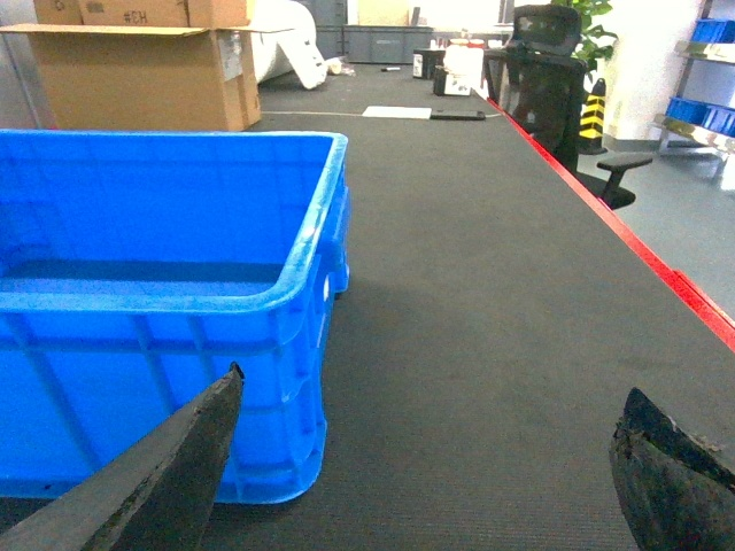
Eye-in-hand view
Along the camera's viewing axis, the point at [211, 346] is 0.247 m out.
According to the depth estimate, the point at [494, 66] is 1.797 m from the camera.
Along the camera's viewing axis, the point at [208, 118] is 1.148 m out.
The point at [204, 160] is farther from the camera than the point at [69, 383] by 0.256 m.
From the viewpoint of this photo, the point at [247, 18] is 1.101 m away.
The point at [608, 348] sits 0.479 m from the camera.
